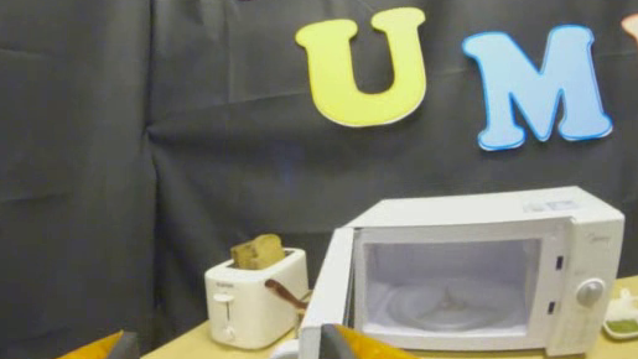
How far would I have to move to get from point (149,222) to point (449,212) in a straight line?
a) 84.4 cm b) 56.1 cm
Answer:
a
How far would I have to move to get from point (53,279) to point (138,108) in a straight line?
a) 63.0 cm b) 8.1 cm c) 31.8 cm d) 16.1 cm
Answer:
a
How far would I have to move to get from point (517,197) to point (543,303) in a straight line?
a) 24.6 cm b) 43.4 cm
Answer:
a
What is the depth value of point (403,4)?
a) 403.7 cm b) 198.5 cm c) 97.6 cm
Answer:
c
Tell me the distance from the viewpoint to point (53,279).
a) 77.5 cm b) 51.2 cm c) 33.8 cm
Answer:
a
